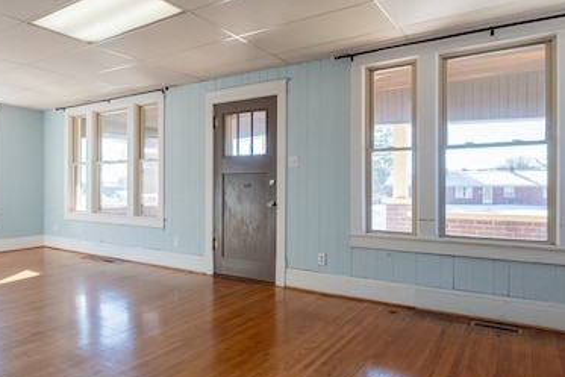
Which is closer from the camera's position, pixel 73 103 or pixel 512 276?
pixel 512 276

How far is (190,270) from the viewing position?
17.4 ft

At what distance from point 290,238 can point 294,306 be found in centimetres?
89

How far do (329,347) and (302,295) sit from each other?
1.36 m

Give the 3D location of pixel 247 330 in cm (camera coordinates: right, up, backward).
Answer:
(-29, -113, -321)

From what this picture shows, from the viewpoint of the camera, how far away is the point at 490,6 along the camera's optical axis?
10.5 feet

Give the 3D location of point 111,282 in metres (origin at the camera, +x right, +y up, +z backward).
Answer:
(-2.04, -1.11, -4.60)

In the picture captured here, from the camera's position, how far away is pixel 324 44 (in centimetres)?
394

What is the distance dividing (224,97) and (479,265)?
130 inches

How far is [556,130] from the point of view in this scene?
3446mm

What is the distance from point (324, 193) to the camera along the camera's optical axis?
14.4 feet

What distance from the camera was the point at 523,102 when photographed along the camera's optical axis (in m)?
3.65

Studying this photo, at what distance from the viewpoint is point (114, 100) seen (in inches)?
239

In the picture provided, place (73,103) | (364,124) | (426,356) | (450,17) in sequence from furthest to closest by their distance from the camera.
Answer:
(73,103), (364,124), (450,17), (426,356)

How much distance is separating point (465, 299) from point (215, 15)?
3.21 m

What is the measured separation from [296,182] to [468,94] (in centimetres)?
187

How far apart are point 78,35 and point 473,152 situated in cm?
372

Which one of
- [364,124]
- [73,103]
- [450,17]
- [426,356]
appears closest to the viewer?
[426,356]

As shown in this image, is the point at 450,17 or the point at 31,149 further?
the point at 31,149

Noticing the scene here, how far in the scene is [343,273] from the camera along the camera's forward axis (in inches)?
169

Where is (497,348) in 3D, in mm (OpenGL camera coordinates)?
(1498, -1136, -3021)

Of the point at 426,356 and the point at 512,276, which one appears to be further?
the point at 512,276

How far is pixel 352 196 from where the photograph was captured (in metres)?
4.23
